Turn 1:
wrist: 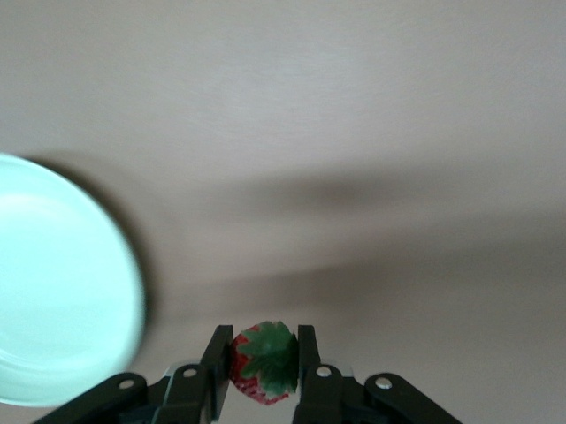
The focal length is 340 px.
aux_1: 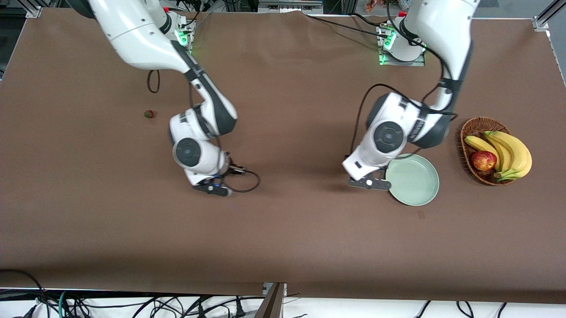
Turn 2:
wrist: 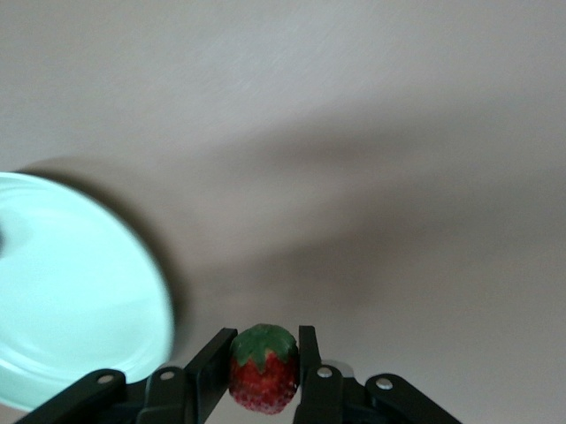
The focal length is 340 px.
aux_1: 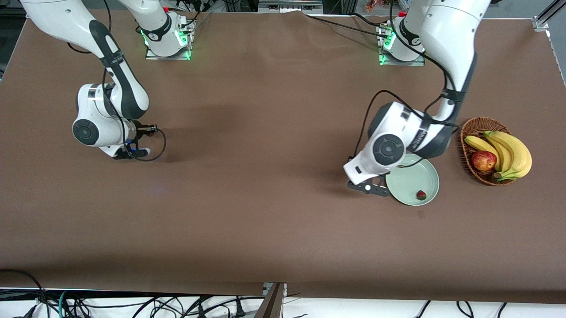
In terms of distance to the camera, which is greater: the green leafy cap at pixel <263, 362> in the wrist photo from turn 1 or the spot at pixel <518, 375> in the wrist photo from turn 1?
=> The spot at pixel <518, 375> in the wrist photo from turn 1.
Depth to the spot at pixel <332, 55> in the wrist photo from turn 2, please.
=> 8.0 inches.
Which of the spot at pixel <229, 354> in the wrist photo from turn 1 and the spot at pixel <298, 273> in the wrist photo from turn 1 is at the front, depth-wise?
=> The spot at pixel <229, 354> in the wrist photo from turn 1.
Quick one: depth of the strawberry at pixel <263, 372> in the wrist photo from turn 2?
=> 5.4 inches.
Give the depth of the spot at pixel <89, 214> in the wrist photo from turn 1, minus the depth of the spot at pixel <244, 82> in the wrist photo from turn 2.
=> 1.7 inches.
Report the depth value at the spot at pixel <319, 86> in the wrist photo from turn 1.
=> 9.0 inches.
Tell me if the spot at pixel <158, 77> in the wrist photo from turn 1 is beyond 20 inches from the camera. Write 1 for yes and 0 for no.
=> 0
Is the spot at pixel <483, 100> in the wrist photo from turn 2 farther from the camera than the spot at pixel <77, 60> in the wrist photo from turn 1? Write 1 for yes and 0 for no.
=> 0
